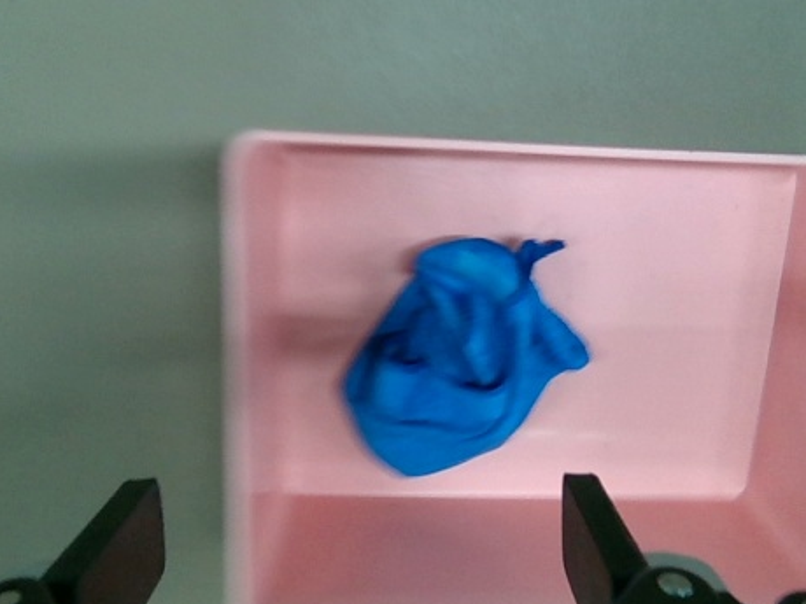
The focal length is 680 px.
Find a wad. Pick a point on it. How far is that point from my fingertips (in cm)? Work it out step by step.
Where the fingertips would meet: at (362, 487), depth ≈ 16.4 cm
Wad: at (459, 354), depth ≈ 36.9 cm
Ahead = object depth − fingertip depth = 36.9 − 16.4 = 20.5 cm
Right of the fingertips ≈ 3.9 cm
Down from the fingertips ≈ 0.2 cm
Total distance = √(ahead² + right² + down²) = √(20.5² + 3.9² + 0.2²) = 20.9 cm
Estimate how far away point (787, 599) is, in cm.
10.0
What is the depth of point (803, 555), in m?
0.38
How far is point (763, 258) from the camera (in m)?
0.40
